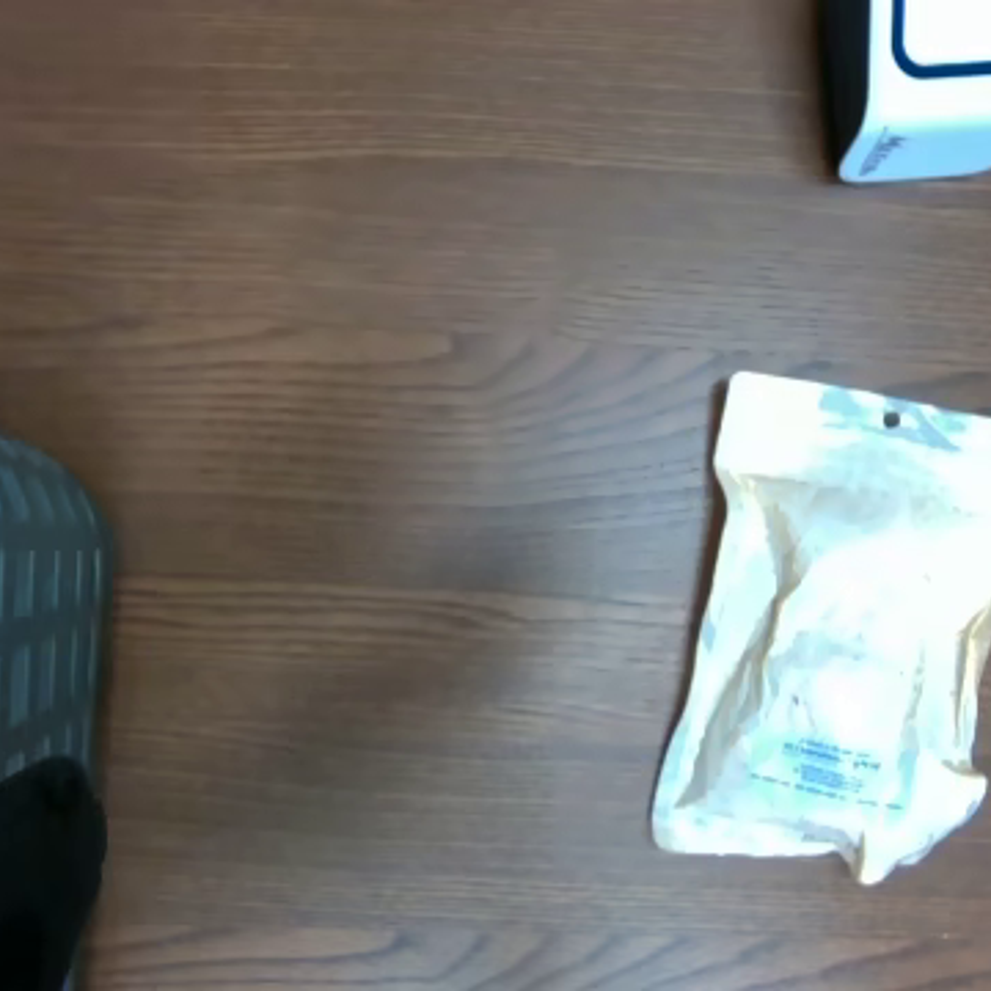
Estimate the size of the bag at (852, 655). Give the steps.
Actual span ≈ 21.6 cm
Opposite edges: (818, 851), (898, 401)
Apparent span = sqrt((898 - 818)^2 + (851 - 401)^2) = 457 px
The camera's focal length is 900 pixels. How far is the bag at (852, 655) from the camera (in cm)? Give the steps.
Distance from the camera = focal length * actual span / apparent span = 900 * 21.6 / 457 = 42.5 cm
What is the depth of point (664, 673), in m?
0.435
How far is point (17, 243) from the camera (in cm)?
42.3
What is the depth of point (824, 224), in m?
0.449
